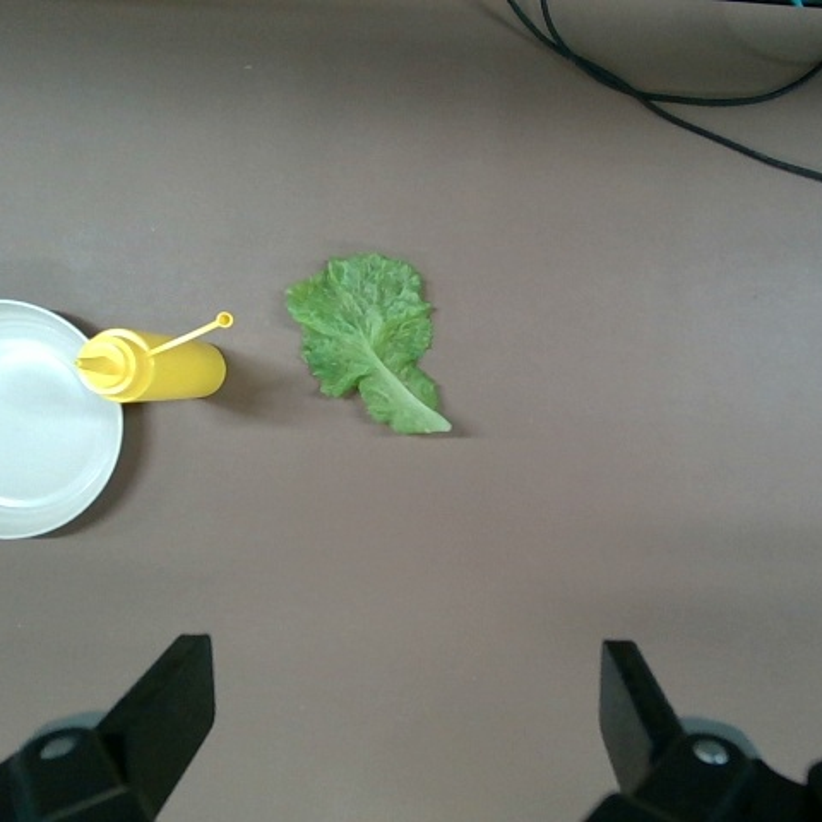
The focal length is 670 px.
Query: gripper aperture needed for the leaf?
(a) 4.2 in
(b) 6.1 in
Result: (a)
Query: The yellow squeeze bottle — depth?
(a) 16.3 in
(b) 26.7 in
(c) 9.9 in
(d) 6.0 in
Result: (a)
Query: What is the Euclidean distance between the leaf at [362, 312] and the yellow squeeze bottle at [131, 367]?
(a) 12.9 in
(b) 7.5 in
Result: (b)
